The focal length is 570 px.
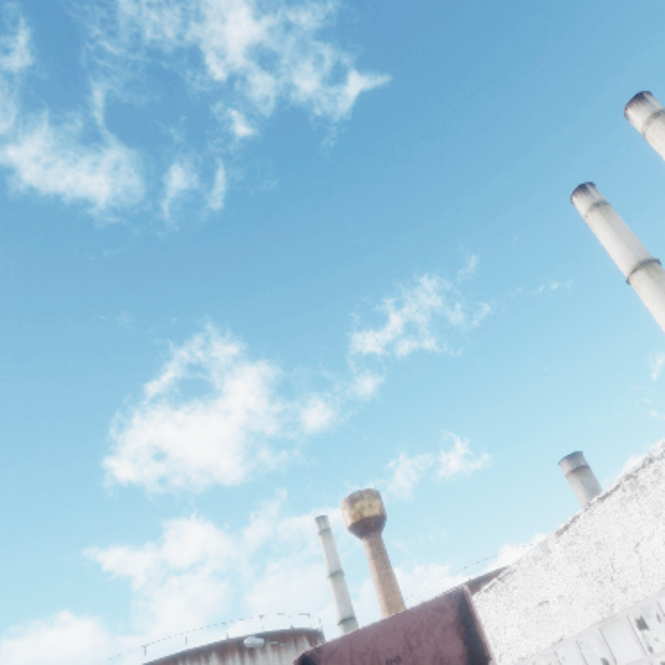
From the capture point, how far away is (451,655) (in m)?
8.45

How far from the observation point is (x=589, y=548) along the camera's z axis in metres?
15.4

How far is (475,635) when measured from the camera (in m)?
8.47

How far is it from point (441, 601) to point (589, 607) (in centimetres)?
936

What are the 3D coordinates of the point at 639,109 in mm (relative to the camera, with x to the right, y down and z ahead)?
(20068, -14332, 35815)

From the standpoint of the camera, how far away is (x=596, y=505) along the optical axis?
49.5 feet

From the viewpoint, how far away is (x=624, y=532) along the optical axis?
1411 cm

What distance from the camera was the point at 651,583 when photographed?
13305 millimetres

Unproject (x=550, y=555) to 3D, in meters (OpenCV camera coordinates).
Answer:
(7.00, 7.13, 17.04)

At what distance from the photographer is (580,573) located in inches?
620

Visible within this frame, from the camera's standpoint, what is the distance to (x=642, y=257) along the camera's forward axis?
36243 millimetres

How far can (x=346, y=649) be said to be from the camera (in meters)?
9.16

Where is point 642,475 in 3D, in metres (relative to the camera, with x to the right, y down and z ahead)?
(7.97, 3.66, 13.52)

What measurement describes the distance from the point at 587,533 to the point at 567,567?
1.60 metres
